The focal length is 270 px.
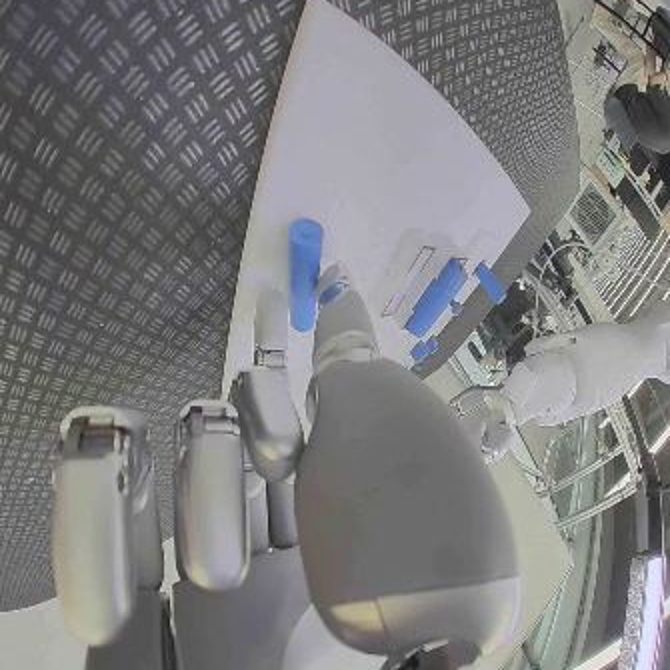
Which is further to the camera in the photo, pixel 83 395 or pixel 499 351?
pixel 499 351

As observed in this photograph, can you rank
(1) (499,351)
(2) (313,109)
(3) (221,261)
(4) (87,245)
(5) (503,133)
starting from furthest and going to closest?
(1) (499,351)
(5) (503,133)
(3) (221,261)
(2) (313,109)
(4) (87,245)

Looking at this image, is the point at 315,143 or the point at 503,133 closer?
the point at 315,143

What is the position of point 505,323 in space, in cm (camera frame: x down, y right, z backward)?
(-9.0, 106.5, -153.9)

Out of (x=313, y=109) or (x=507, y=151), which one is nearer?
(x=313, y=109)

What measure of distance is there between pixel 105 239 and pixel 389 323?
229 millimetres

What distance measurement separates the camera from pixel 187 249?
9.4 centimetres

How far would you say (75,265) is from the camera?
65 mm

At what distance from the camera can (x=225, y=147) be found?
8.0cm

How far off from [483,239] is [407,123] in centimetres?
19.0

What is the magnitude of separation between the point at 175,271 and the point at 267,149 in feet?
0.169

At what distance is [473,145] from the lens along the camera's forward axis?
0.503 ft

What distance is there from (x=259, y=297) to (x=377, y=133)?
0.264ft

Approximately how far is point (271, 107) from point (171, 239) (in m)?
0.051

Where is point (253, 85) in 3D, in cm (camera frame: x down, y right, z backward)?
(-6.5, -2.4, -7.2)

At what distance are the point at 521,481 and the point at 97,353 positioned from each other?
4.927 ft

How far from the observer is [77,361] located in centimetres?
8.3

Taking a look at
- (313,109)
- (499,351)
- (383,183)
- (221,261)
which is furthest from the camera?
(499,351)

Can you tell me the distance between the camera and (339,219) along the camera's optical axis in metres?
0.130

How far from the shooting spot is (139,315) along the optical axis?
0.312ft

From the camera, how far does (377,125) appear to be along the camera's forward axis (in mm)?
106

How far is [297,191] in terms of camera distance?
0.105 meters

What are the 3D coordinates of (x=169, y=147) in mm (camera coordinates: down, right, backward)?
(-48, -49, -68)
